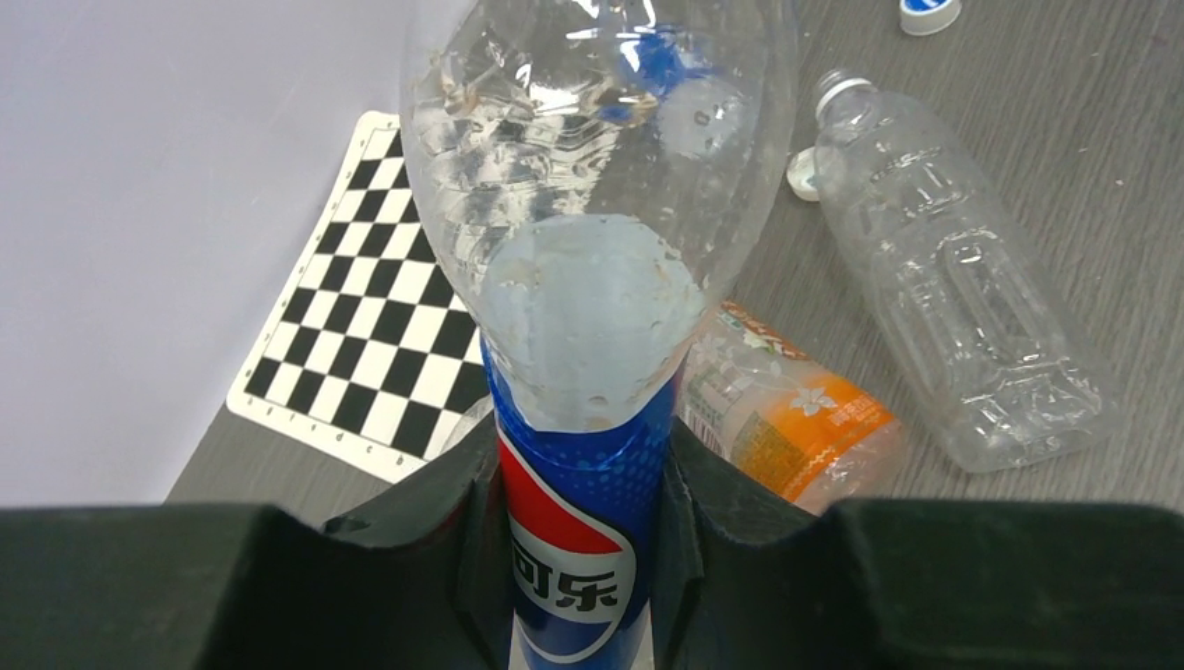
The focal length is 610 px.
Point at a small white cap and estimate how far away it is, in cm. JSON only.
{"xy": [799, 175], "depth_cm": 34.0}
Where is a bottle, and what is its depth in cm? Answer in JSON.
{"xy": [1008, 377], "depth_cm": 21.2}
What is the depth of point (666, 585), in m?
0.079
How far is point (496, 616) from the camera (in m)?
0.091
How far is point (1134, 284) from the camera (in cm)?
25.0
